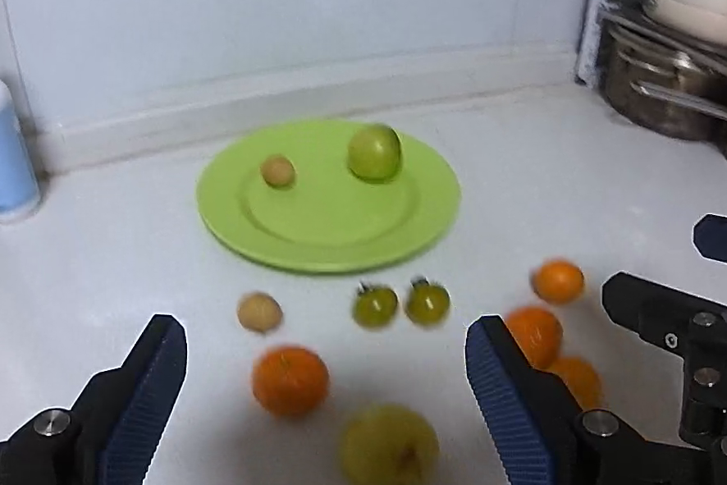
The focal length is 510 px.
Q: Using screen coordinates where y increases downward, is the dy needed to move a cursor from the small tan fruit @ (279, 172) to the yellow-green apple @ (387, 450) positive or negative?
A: positive
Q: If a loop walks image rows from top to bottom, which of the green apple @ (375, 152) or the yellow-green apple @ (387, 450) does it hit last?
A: the yellow-green apple
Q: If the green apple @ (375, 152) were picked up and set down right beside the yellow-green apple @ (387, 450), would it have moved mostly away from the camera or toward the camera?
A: toward the camera
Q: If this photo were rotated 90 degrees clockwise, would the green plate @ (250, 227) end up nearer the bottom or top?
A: top
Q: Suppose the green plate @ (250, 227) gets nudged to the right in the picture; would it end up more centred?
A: yes
